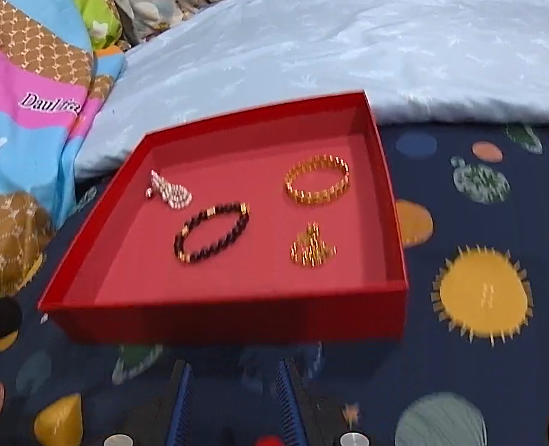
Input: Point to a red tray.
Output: (231, 317)
